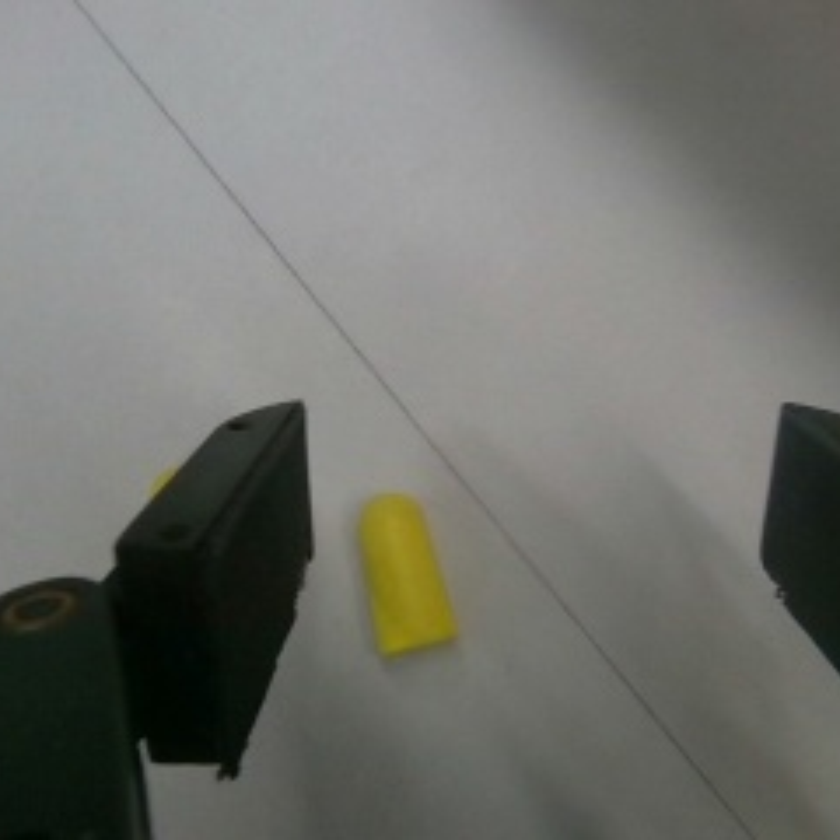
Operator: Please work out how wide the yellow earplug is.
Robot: 0.011 m.
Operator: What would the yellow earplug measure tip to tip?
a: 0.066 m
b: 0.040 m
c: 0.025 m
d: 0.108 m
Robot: c
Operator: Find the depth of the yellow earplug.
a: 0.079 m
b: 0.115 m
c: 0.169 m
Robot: b
